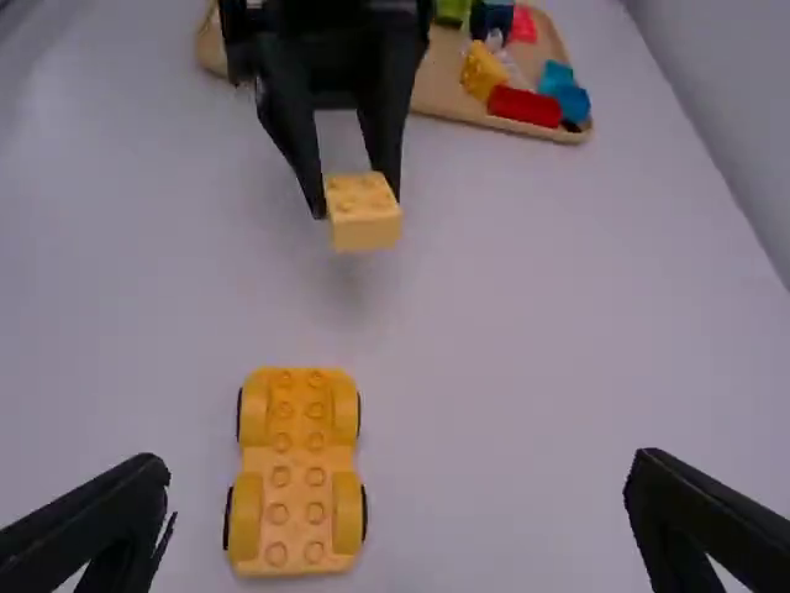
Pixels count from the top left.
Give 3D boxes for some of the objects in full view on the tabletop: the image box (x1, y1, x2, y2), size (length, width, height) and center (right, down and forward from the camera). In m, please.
1. yellow toy car base: [223, 367, 367, 576], [0.092, 0.058, 0.032], [-0.046, 0.080, 0.230] m

